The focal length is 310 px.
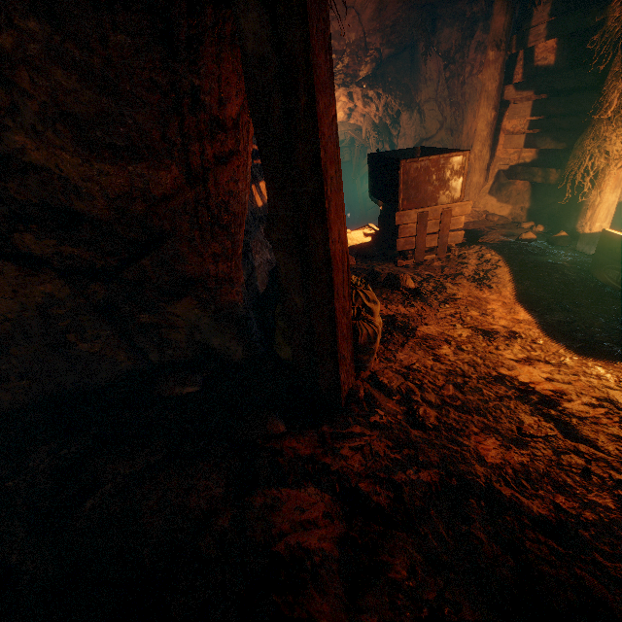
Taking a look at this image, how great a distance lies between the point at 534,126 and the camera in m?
5.38

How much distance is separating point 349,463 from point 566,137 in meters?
5.97

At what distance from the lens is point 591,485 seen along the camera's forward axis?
175 centimetres

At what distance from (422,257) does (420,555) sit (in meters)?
4.07

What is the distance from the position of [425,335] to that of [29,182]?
11.6 feet

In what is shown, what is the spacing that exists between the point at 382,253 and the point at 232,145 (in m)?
3.88

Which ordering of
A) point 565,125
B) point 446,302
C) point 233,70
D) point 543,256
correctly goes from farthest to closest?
1. point 565,125
2. point 543,256
3. point 446,302
4. point 233,70

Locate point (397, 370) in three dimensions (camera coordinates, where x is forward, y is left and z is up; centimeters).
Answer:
(280, -78, -54)

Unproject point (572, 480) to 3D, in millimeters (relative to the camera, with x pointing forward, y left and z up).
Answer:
(1809, -1523, -986)

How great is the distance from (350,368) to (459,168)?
367cm

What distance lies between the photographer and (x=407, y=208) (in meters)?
4.63

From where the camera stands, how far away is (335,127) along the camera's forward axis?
1682 mm

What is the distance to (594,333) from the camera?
10.1ft

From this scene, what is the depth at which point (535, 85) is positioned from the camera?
5.20m

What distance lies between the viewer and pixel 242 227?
295 cm

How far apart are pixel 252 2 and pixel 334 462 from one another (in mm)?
2648

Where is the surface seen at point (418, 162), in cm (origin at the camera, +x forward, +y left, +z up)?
(433, -150, 206)

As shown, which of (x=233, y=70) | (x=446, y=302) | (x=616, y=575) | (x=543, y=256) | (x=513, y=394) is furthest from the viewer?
(x=543, y=256)

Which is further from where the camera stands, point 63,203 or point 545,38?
point 545,38

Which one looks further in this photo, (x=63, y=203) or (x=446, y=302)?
(x=446, y=302)

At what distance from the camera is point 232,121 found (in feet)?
7.55

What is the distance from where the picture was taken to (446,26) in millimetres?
6973
